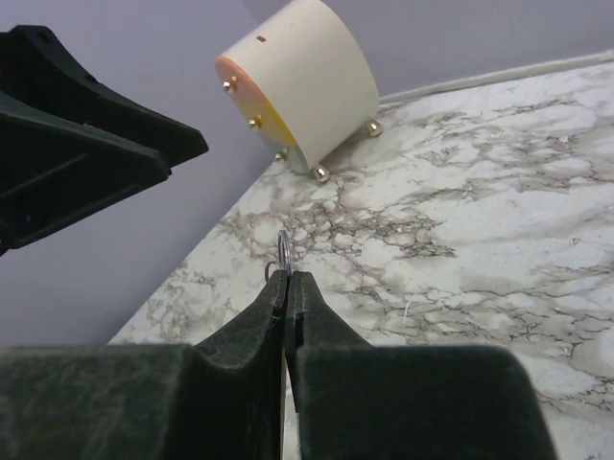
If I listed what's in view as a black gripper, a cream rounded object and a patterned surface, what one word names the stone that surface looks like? Marble
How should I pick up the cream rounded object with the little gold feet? Gently, around its cream body
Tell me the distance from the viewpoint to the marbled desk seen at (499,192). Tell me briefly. Close to 41.5 centimetres.
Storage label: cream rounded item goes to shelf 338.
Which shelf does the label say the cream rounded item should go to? Shelf 338
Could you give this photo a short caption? Gripper over a marbled surface
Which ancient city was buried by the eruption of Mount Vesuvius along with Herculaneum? Pompeii
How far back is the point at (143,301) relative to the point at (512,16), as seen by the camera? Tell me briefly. About 25.1 centimetres further away.
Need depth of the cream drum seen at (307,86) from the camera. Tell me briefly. That's 55.7 centimetres.
